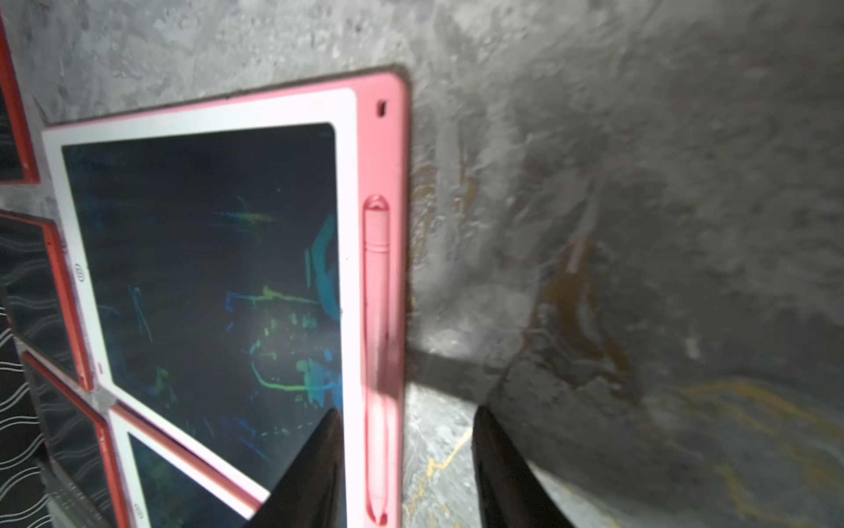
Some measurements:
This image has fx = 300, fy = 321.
Question: Direction check: does moving the stylus at (376, 210) to the red-framed tablet at (74, 427) mean going left or right in the image?
Answer: Left

Question: the move from the red-framed tablet at (74, 427) to the pink-framed writing tablet at (221, 202) in camera left/right, up/down, forward/back? Answer in inches.
Answer: Right 10.9 inches / up 7.5 inches / back 7.4 inches

Question: In the image, is the stylus at (376, 210) down or up with respect to the red-framed tablet at (74, 427)?
Answer: Up

Question: which direction in depth does the stylus at (376, 210) travel to get to the red-framed tablet at (74, 427): farther from the camera or closer to it?
Answer: Farther

